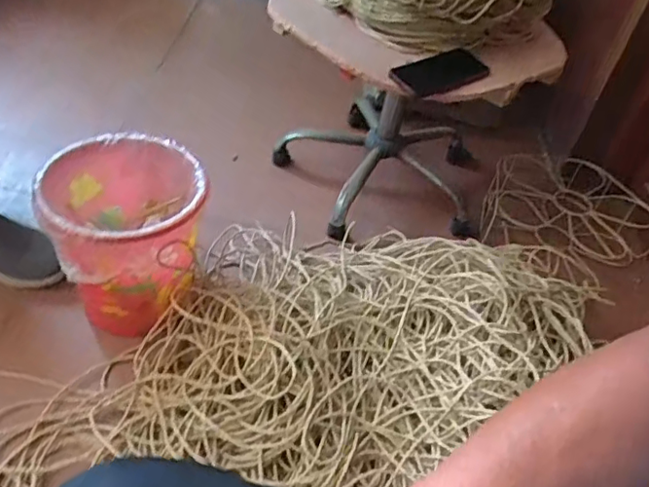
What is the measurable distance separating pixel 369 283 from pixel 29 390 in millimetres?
568

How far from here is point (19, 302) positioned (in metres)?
0.971

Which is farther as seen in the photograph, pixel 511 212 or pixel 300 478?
pixel 511 212

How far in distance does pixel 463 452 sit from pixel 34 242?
886 mm

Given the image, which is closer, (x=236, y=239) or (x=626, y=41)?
(x=236, y=239)

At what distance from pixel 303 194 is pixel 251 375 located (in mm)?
562

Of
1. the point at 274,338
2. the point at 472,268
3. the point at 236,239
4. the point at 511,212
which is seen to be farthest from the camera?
the point at 511,212

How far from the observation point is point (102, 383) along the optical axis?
868mm

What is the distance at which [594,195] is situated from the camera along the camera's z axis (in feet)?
4.039

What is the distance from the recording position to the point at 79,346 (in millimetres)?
949

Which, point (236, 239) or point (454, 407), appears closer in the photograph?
point (454, 407)

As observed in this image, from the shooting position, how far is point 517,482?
32.0cm

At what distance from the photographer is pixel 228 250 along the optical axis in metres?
1.057

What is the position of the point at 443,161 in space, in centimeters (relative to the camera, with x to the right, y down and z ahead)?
(29.0, -20.1, 139.8)

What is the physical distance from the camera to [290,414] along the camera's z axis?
0.799m

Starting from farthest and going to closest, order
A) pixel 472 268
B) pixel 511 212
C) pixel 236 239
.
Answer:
pixel 511 212 > pixel 236 239 > pixel 472 268

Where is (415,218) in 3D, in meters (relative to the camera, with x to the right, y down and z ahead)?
(0.203, -0.055, 1.268)

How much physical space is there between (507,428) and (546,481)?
1.37 inches

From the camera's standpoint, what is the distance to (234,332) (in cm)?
85.9

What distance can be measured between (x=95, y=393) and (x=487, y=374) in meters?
0.591

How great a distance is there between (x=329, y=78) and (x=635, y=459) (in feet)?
4.102

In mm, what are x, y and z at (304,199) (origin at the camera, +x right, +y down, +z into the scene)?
(-47, -102, 1317)

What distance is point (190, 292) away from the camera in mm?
942
